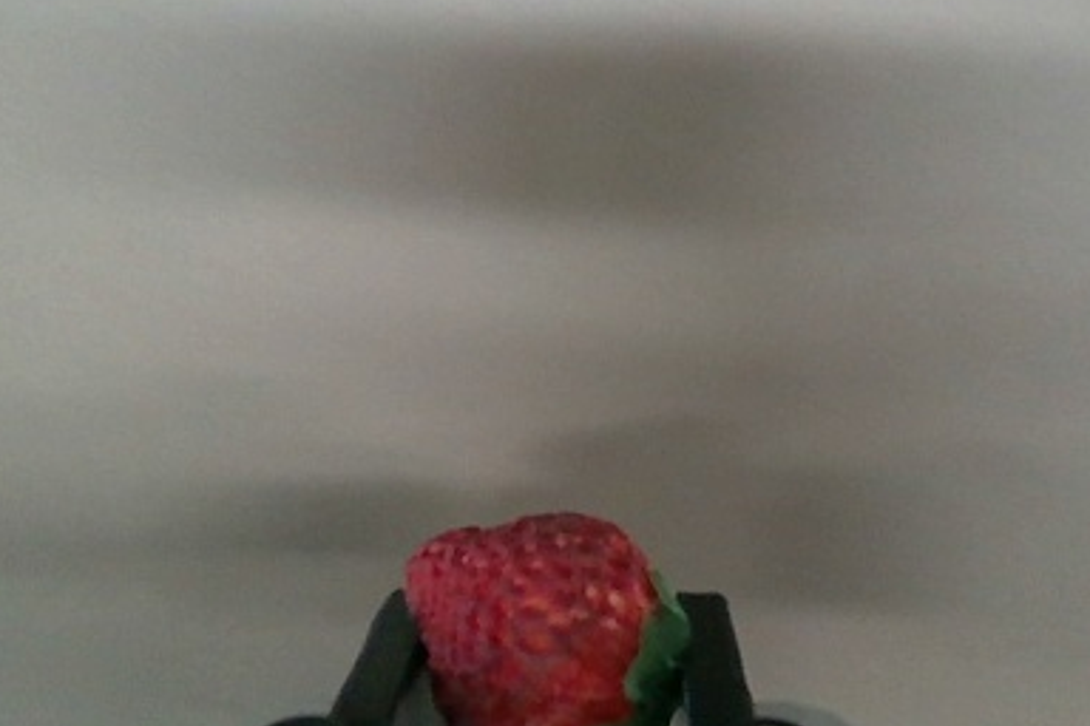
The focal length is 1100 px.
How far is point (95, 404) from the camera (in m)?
0.196
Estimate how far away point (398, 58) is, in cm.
18.1
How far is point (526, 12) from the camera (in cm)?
18.0
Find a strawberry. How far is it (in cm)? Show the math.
Position in the image: (554, 636)
Edge pixels: (432, 687), (683, 616)
Span in pixels = √((683 − 432)² + (687 − 616)²) = 261 px
Actual span ≈ 3.4 cm
Distance = focal length × actual span / span in pixels = 1100 × 3.4 / 261 = 14.3 cm
